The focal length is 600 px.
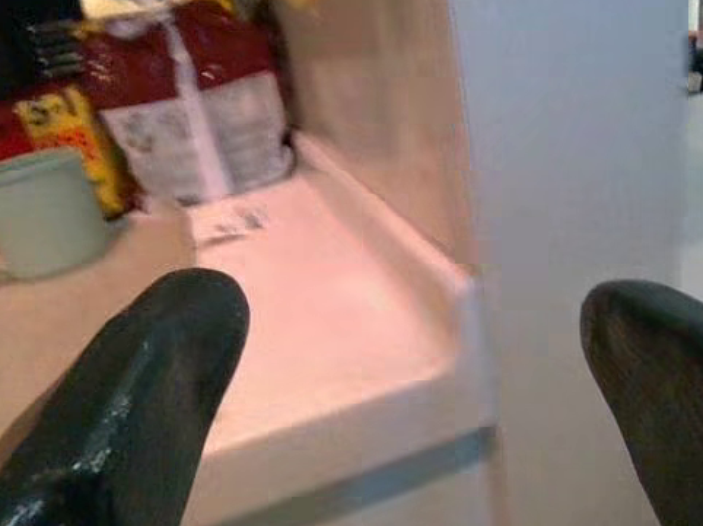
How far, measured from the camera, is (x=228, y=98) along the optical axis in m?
0.50

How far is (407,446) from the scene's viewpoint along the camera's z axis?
0.802 feet

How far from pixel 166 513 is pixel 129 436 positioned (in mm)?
18

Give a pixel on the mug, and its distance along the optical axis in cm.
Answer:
(26, 210), 41.0 cm

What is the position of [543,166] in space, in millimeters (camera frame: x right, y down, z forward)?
(69, -35, 211)

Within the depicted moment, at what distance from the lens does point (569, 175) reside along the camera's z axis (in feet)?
0.70

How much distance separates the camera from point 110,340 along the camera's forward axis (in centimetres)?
7.3

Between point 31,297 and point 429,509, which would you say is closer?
point 429,509

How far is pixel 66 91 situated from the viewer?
490 millimetres

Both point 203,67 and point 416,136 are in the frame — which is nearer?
point 416,136

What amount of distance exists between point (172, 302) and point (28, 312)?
352mm

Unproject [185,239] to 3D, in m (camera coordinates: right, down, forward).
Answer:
(-0.122, -0.017, 0.444)

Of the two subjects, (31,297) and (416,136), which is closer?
(416,136)

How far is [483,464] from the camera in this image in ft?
0.87

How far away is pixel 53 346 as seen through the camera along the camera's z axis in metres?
0.33

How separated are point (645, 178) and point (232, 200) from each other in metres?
0.36

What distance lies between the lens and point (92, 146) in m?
0.50
